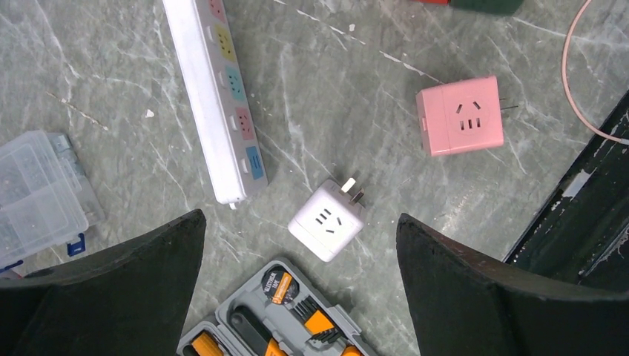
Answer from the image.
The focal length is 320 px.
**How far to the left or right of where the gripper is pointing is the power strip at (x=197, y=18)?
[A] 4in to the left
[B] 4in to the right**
[A]

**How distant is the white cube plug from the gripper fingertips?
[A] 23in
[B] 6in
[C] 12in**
[B]

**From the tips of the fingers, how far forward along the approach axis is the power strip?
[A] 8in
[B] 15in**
[A]

